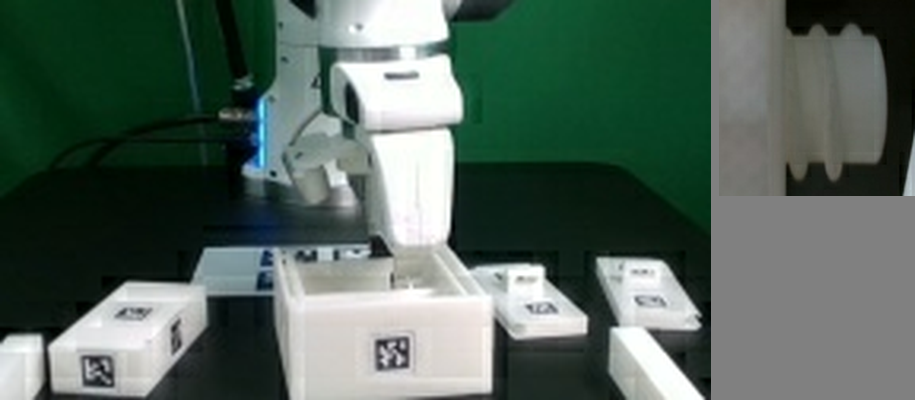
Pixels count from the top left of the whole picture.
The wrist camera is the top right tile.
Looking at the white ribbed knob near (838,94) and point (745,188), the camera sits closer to the white ribbed knob near (838,94).
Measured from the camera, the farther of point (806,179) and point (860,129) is point (806,179).
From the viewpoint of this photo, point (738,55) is 96 mm away.
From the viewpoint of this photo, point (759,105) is 101 mm away.
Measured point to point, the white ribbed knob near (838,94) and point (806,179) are 51 mm apart.
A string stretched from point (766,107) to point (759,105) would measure 3 mm.
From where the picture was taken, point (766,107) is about 102 mm away.
